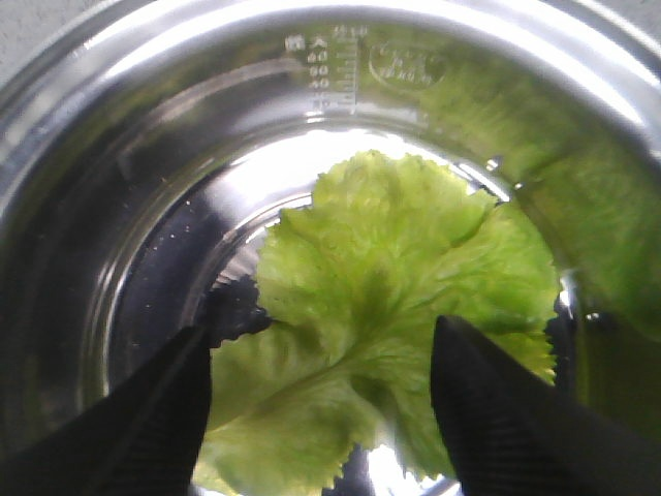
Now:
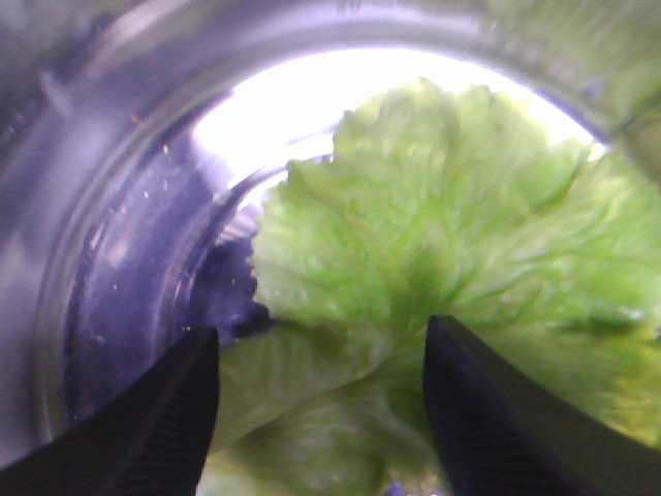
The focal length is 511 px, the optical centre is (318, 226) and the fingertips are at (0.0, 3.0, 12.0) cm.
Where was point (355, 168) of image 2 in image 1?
[327, 215]
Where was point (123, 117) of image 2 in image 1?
[155, 180]
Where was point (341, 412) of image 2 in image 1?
[317, 392]
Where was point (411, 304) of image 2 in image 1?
[367, 311]
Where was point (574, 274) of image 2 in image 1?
[480, 289]
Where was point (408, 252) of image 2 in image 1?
[365, 275]
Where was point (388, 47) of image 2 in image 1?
[352, 130]
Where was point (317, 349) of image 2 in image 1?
[300, 342]
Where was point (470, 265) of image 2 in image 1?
[408, 283]
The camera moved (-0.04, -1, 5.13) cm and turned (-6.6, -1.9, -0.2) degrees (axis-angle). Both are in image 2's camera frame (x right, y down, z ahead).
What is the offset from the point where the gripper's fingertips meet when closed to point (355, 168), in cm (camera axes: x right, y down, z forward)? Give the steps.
In image 1: (327, 215)
Lens distortion: small
Without the rotation = (327, 215) rotated by (6.6, 1.9, 0.2) degrees = (344, 156)
Disparity in y = 156 - 168 = -12 px
Pixels from centre = 156 - 226 = -70 px
Depth = (focal length × move down - pixels from centre × move ahead) / disparity = (511 × (-1) - (-70) × 5.13) / (-12) = (-511 - (-359.1)) / (-12) = -151.9 / (-12) = 12.7 cm
Right of the camera = (x - centre x) × depth / focal length = (355 - 318) × 12.7 / 511 = 0.9 cm
Down from the camera = (y - centre y) × depth / focal length = (168 - 226) × 12.7 / 511 = -1.4 cm
Offset = (right, down, depth) - fingertips = (0.9, -1.4, 12.7) - (0.0, 3.0, 12.0) = (0.9, -4.4, 0.7) cm
Would the fingertips close on that exact spot? no
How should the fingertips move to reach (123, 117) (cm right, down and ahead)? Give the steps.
In image 1: (155, 180)
Lens distortion: small
Without the rotation = (155, 180) rotated by (6.6, 1.9, 0.2) degrees = (171, 120)
Disparity in x = 171 - 123 = 48 px
Pixels from centre = 171 - 318 = -147 px
Depth = (focal length × move right - pixels from centre × move ahead) / disparity = (511 × (-0.04) - (-147) × 5.13) / 48 = (-20.44 - (-754.11)) / 48 = 733.67 / 48 = 15.3 cm
Right of the camera = (x - centre x) × depth / focal length = (123 - 318) × 15.3 / 511 = -5.8 cm
Down from the camera = (y - centre y) × depth / focal length = (117 - 226) × 15.3 / 511 = -3.3 cm
Offset = (right, down, depth) - fingertips = (-5.8, -3.3, 15.3) - (0.0, 3.0, 12.0) = (-5.8, -6.3, 3.3) cm
Would the fingertips close on that exact spot? no
